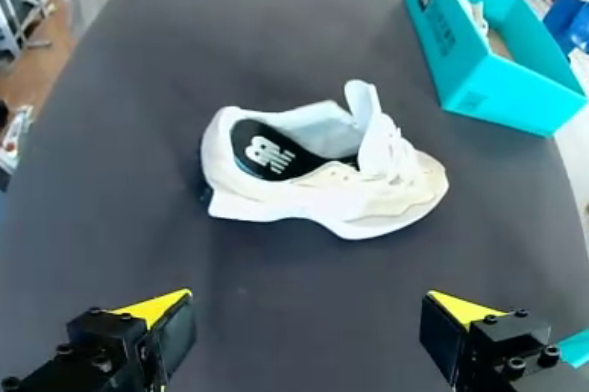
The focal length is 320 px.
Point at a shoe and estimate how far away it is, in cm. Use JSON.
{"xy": [337, 167], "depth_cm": 27.3}
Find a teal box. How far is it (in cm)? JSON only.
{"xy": [533, 94], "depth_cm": 43.7}
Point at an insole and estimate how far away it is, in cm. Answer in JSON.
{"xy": [274, 157], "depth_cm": 31.6}
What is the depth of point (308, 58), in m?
0.49
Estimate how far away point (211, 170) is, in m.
0.29
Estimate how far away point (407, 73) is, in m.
0.52
